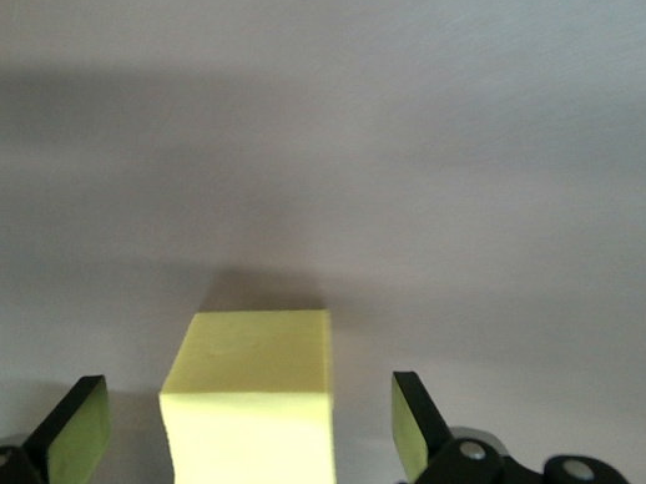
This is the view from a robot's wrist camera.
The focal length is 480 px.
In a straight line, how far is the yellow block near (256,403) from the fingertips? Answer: 0.8 cm
